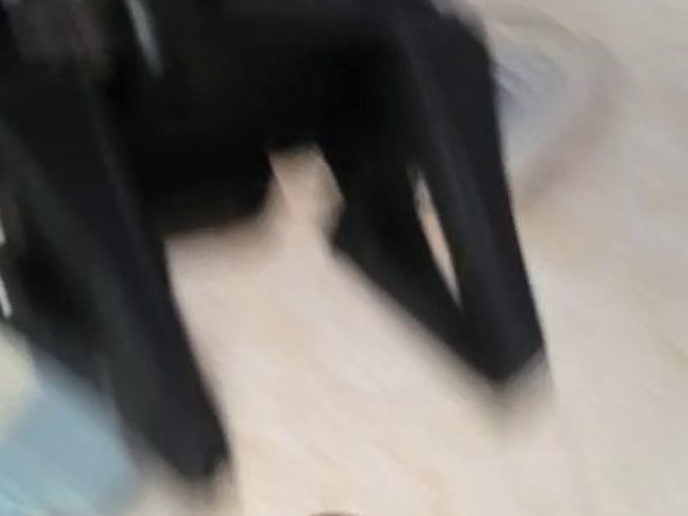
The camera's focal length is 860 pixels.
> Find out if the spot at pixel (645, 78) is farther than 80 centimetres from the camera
nope
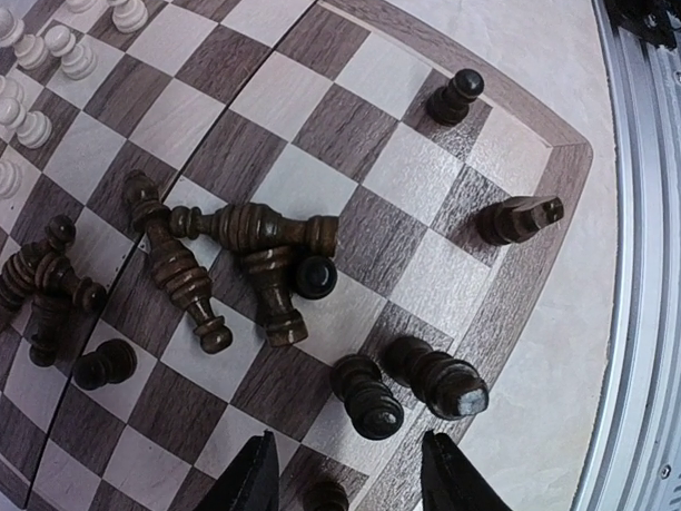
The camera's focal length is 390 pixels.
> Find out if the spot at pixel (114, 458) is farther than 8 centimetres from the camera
yep
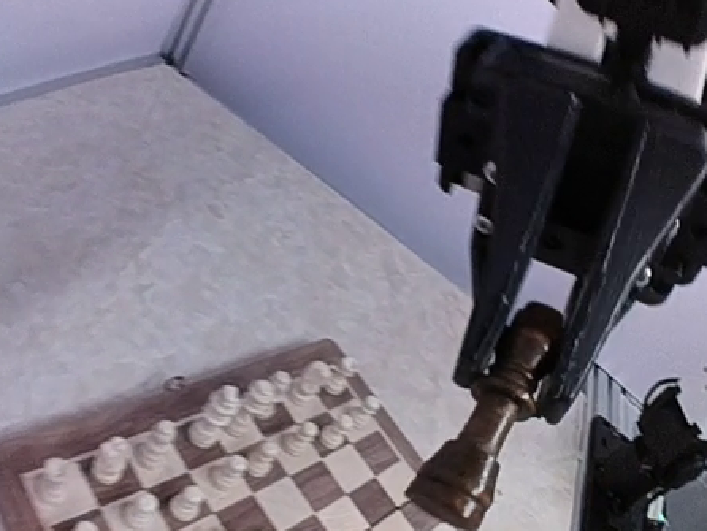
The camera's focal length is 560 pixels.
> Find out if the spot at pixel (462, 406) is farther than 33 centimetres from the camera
yep
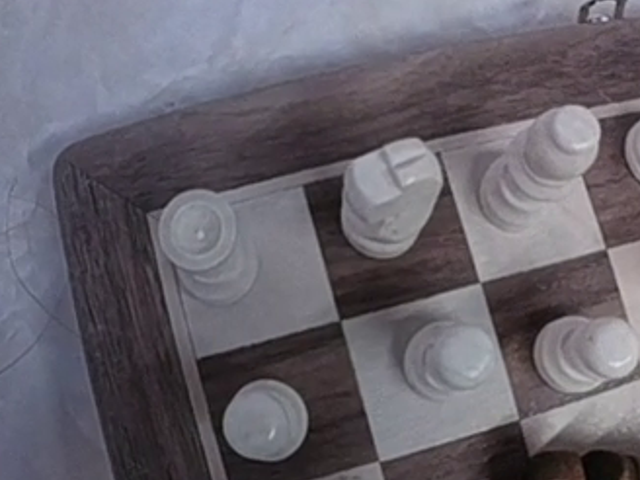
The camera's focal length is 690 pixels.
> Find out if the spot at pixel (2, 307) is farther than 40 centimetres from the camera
nope
